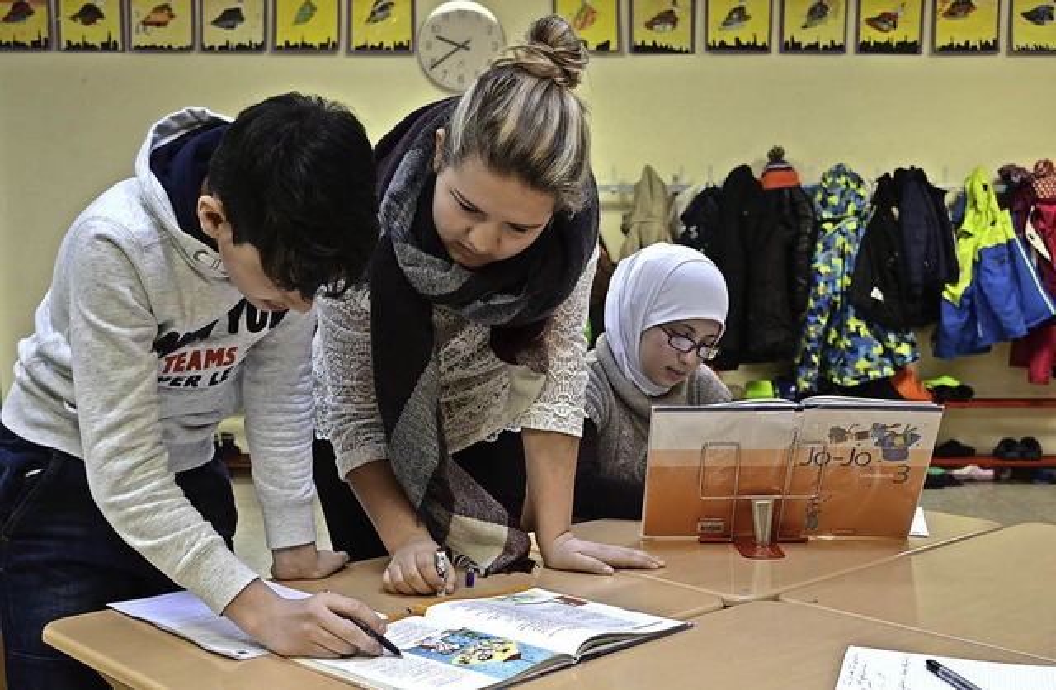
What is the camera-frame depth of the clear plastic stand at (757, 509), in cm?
172.8
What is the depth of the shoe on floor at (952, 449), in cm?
516.4
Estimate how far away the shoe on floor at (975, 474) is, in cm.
506.2
